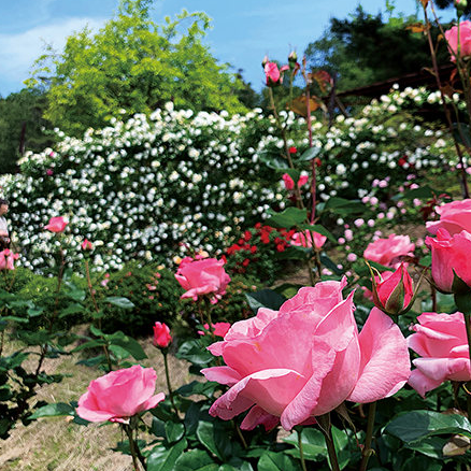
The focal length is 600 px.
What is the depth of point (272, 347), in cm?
32.6
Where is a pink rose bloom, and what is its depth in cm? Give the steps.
Location: (308, 360)
Edges: (207, 377), (402, 339)
Apparent span = √((402 - 207)² + (377 - 339)²) = 199 px
Physical span ≈ 10.9 cm
Distance = focal length × physical span / apparent span = 600 × 10.9 / 199 = 32.9 cm
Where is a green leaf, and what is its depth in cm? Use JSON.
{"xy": [428, 426], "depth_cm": 44.6}
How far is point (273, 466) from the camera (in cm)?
60.8
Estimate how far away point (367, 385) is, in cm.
33.6
